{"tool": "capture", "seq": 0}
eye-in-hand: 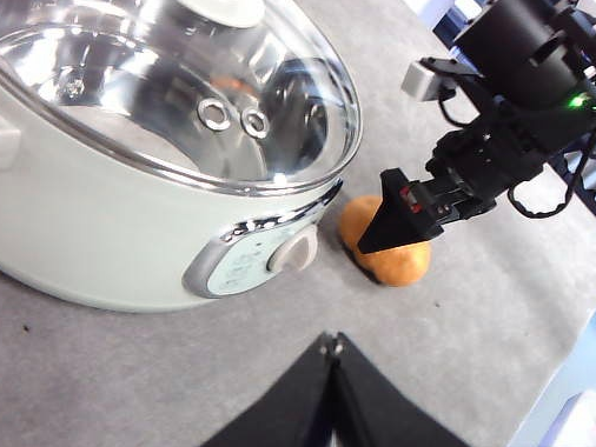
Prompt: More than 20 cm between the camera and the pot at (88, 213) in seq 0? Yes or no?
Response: Yes.

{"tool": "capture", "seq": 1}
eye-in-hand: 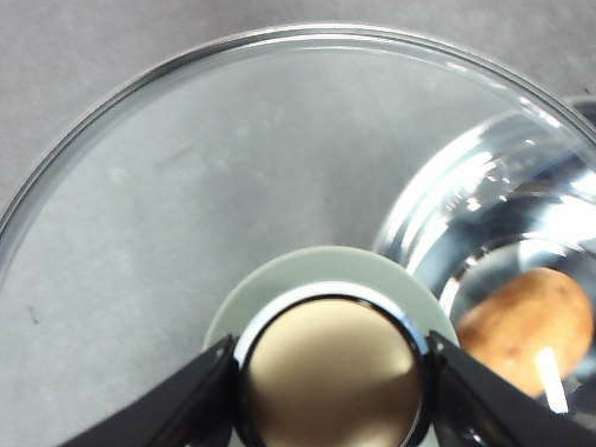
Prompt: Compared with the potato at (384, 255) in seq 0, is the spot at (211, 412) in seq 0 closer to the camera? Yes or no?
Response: Yes.

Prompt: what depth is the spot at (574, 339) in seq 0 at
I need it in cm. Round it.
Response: 61

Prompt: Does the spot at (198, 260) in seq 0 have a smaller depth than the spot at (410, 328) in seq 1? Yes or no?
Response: No.

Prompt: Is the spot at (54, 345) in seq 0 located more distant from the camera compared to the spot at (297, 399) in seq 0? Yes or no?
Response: Yes.

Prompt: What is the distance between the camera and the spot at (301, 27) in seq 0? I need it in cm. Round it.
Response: 39

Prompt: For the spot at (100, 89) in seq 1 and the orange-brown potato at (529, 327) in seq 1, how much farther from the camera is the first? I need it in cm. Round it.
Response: 18

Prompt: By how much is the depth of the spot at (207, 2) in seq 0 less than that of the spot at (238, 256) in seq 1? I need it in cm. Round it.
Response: 13

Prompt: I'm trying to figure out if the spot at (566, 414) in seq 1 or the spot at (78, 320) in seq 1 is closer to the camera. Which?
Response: spot at (566, 414) in seq 1

